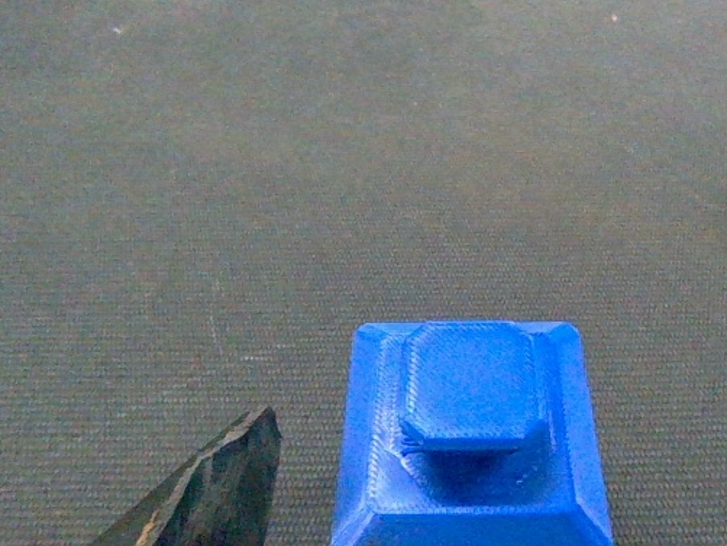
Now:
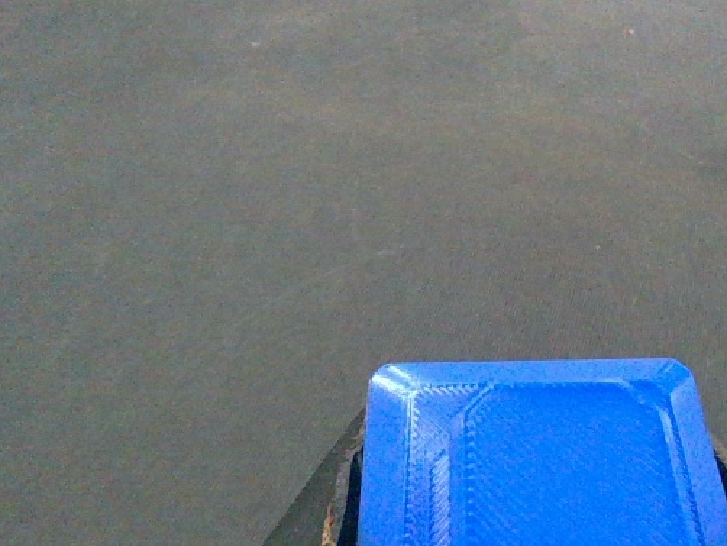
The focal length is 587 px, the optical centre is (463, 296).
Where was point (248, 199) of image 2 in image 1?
[64, 266]
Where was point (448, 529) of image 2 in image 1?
moved
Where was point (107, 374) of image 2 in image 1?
out of view
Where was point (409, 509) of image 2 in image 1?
moved
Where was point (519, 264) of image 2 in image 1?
hidden
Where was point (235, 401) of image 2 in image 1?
out of view
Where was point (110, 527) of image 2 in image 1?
out of view
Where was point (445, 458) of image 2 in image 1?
moved
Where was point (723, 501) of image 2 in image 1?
on the gripper
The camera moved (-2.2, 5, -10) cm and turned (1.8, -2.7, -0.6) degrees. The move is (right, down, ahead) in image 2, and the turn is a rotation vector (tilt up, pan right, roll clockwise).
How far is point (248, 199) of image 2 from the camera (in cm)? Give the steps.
In image 1: (64, 266)
Lens distortion: small
Corrected for the turn = (64, 266) rotated by (-1.8, 2.7, 0.6) degrees = (104, 281)
Shift in x = 104 - 248 = -144 px
Pixels from centre = 104 - 463 = -359 px
Depth = (focal length · move right - pixels from centre · move ahead) / shift = (587 · (-2.2) - (-359) · (-10)) / (-144) = (-1291.4 - 3590) / (-144) = -4881.4 / (-144) = 33.9 cm
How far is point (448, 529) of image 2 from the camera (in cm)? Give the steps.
In image 1: it moved, so can't triangulate
Estimated depth ≈ 6.4 cm
